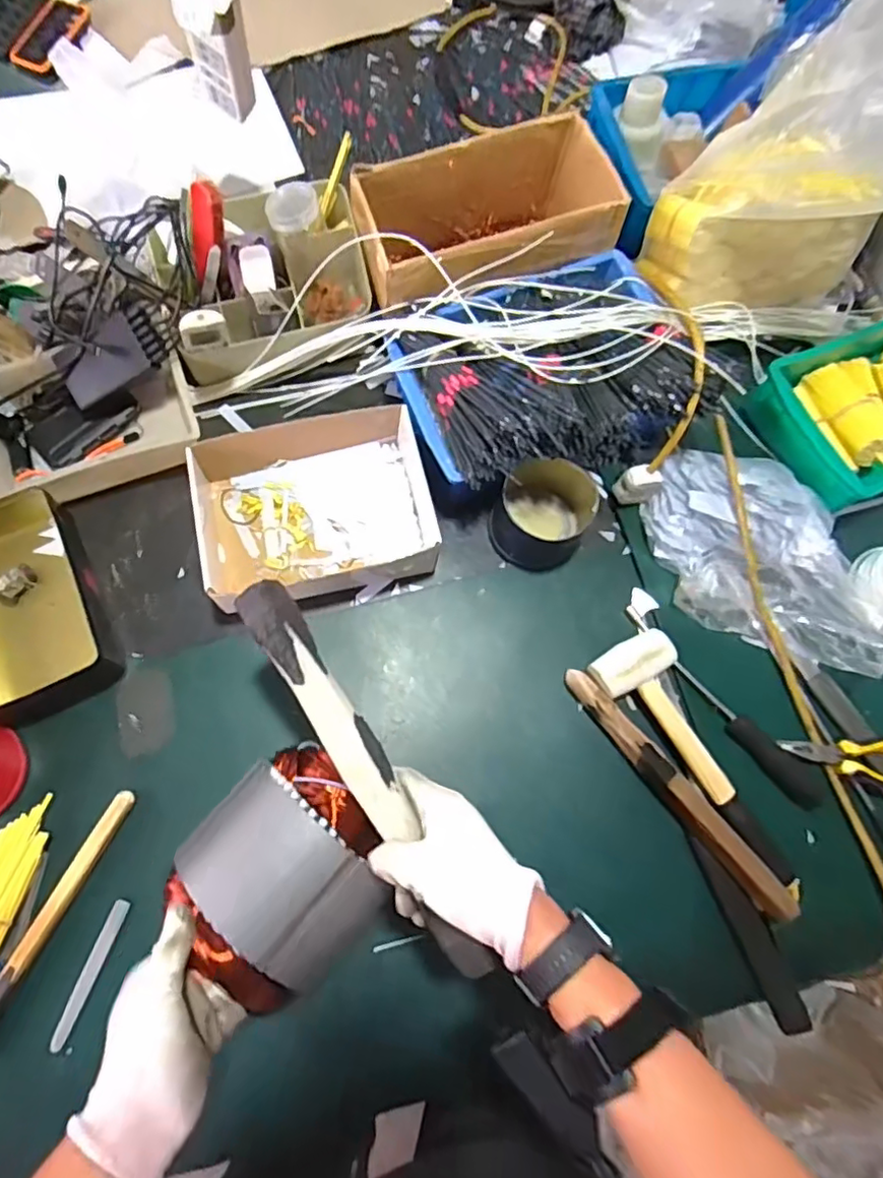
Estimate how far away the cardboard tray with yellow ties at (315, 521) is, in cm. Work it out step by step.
Endpoints: (194, 531), (429, 487)
Real span: about 26.2 cm
Span in the image = sqrt((429 - 194)^2 + (531 - 487)^2) = 239 px
Focal length: about 610 px
Depth = focal length * real span / span in the image = 610 * 26.2 / 239 = 66.9 cm
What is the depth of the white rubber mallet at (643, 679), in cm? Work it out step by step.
Endpoints: (601, 655), (737, 795)
Real span: about 19.4 cm
Span in the image = sqrt((737 - 601)^2 + (795 - 655)^2) = 195 px
Depth = focal length * real span / span in the image = 610 * 19.4 / 195 = 60.7 cm
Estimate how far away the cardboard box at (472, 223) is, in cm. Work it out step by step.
Endpoints: (363, 251), (623, 183)
Real span: about 30.9 cm
Span in the image = sqrt((623 - 363)^2 + (251 - 183)^2) = 269 px
Depth = focal length * real span / span in the image = 610 * 30.9 / 269 = 70.1 cm
